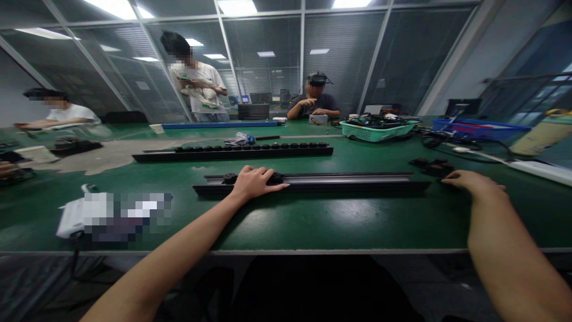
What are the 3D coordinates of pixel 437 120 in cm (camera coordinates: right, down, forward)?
(96.7, -38.8, 90.2)

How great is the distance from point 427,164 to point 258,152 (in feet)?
2.15

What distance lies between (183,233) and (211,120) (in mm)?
1904

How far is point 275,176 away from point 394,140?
2.737 ft

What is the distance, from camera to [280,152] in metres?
0.63

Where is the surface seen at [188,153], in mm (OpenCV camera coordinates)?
(-450, -76, 631)

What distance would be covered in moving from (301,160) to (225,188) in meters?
0.34

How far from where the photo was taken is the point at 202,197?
1.328 feet

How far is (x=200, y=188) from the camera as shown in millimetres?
379

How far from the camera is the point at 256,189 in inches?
13.12

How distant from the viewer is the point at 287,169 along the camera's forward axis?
0.53 metres

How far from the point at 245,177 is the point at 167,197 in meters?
0.24

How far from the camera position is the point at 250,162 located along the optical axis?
1.946ft

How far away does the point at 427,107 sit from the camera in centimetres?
252.4

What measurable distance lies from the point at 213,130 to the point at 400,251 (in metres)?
1.50

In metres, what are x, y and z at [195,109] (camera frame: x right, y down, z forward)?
(-1.086, -0.874, 1.623)

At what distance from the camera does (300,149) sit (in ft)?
2.07

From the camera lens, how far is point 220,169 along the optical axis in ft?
1.79
